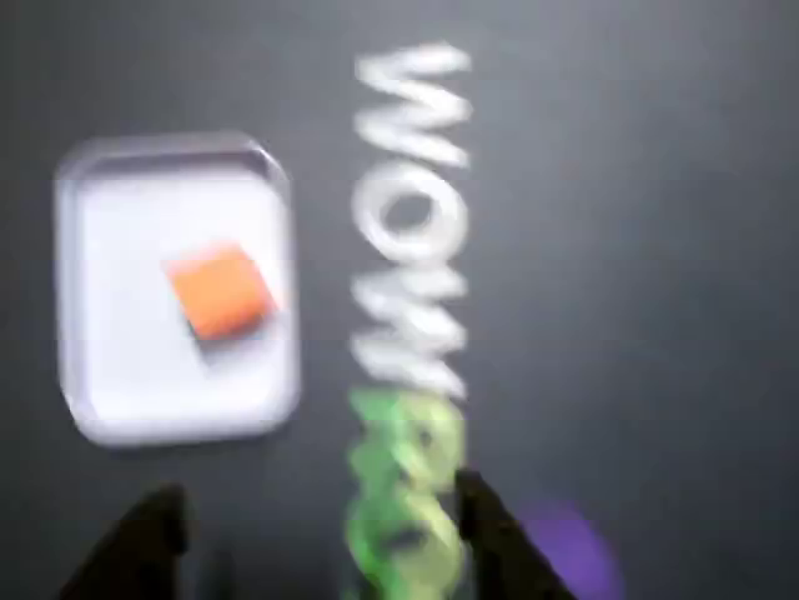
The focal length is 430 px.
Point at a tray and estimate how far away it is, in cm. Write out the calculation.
Position in the image: (120, 363)
Opposite edges: (166, 135), (183, 442)
Size in pixels = sqrt((183 - 166)**2 + (442 - 135)**2) = 307 px
Actual size ~ 15.6 cm
Depth = focal length * actual size / size in pixels = 430 * 15.6 / 307 = 21.9 cm
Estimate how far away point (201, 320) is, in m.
0.20
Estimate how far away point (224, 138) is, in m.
0.23
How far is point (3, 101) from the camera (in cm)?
21.9
